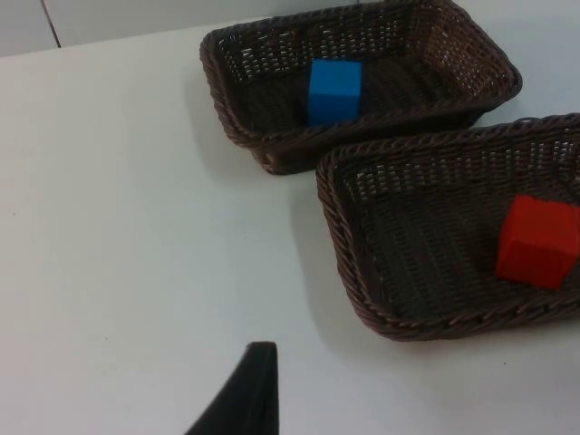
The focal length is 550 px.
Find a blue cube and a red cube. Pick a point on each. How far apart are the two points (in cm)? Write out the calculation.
Blue cube: pixel (334, 91), depth ≈ 52.8 cm
Red cube: pixel (537, 241), depth ≈ 41.9 cm
Offset in the image plane ≈ 20.0 cm
Depth offset = 52.8 - 41.9 = 10.9 cm
Distance = sqrt(offset in the image plane^2 + depth offset^2) = sqrt(20.0^2 + 10.9^2) = 22.8 cm
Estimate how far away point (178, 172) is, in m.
0.56
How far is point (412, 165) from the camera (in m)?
0.50
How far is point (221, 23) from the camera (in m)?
0.73
